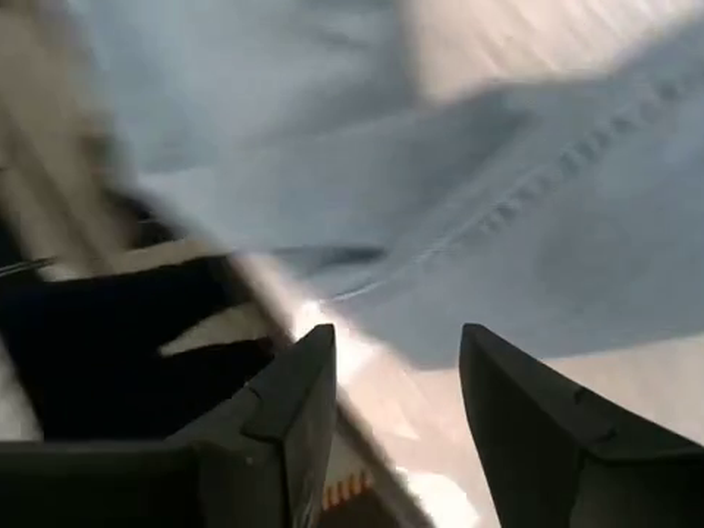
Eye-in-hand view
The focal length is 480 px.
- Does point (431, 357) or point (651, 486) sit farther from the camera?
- Point (431, 357)
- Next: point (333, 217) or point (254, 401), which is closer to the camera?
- Point (254, 401)
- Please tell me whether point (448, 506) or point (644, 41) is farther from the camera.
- Point (448, 506)
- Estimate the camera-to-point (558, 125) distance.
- Approx. 18.0 cm
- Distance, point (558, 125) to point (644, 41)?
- Approx. 3.7 cm
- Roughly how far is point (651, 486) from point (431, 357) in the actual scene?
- Approx. 20.1 cm
